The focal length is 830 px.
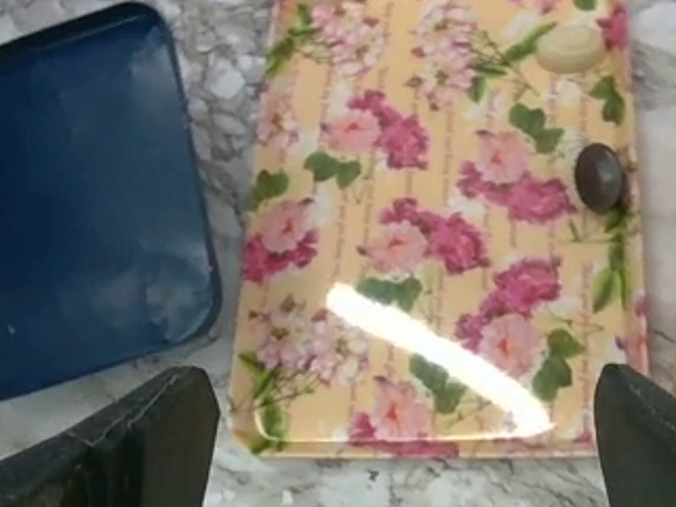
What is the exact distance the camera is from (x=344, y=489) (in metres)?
0.416

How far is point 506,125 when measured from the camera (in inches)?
18.05

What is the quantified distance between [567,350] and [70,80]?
0.296m

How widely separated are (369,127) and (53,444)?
395 millimetres

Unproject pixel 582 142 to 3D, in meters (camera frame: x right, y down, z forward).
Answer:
(0.133, -0.061, 0.441)

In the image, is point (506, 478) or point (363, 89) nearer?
point (506, 478)

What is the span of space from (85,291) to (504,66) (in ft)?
0.852

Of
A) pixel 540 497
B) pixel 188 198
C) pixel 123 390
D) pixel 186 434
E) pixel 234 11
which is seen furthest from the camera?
pixel 234 11

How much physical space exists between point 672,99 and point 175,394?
386mm

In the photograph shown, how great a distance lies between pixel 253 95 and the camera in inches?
20.81

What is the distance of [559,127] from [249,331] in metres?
0.203

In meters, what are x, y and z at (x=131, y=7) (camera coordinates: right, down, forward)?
(-0.105, -0.127, 0.442)

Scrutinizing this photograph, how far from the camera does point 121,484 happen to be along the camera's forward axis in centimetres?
10.8

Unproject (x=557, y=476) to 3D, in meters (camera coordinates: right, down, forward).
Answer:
(0.105, 0.107, 0.385)

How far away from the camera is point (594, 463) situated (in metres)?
0.381

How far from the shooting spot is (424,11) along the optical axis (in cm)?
50.8

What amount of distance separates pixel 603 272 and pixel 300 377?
0.168 m

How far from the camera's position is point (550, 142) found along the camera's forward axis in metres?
0.446

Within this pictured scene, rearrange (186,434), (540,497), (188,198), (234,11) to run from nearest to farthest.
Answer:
1. (186,434)
2. (540,497)
3. (188,198)
4. (234,11)

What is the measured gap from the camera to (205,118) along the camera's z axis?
0.534 metres

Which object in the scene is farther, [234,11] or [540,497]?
[234,11]

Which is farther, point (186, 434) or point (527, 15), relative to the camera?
point (527, 15)

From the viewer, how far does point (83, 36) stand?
455 millimetres
